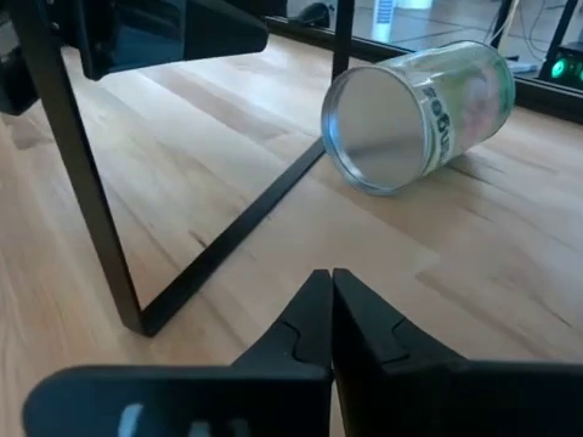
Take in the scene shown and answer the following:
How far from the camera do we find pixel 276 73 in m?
0.438

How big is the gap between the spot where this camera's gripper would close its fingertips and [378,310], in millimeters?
32

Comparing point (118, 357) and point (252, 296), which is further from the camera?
point (252, 296)

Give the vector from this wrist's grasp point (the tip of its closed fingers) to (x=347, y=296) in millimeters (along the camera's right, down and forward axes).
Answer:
(2, -2, -24)

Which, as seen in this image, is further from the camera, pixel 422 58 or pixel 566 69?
pixel 566 69

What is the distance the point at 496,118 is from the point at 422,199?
66 mm

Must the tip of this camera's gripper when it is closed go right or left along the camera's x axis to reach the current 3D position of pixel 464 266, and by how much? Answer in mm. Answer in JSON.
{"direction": "right", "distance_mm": 69}

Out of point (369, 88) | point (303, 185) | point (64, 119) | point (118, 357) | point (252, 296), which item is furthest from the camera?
point (303, 185)

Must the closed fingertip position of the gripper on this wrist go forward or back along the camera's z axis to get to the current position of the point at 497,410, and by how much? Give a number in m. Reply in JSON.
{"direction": "back", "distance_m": 0.073}

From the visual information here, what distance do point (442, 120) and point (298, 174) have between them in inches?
3.57

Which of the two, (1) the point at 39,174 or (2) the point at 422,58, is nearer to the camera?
(2) the point at 422,58

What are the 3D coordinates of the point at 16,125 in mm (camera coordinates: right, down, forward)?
(-223, -75, 317)

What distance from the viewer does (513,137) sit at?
298mm

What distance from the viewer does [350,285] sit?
9.3 centimetres

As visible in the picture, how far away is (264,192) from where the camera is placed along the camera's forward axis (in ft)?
0.759

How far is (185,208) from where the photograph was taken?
8.62 inches

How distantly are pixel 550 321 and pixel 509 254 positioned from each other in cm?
4.0

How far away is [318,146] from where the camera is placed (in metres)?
0.284

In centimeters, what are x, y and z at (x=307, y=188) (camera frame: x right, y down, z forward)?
(1.0, -1.8, 23.7)

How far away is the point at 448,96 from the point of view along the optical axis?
201 mm

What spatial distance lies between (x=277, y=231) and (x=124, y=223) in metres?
0.081

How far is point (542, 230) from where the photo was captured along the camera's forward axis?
0.203m

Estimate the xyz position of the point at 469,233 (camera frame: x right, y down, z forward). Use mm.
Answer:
(90, 8, 200)

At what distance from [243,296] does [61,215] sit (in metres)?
0.121

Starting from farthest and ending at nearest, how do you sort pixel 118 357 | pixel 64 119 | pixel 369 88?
pixel 369 88 → pixel 118 357 → pixel 64 119

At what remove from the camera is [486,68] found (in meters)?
0.224

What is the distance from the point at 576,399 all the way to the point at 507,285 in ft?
0.492
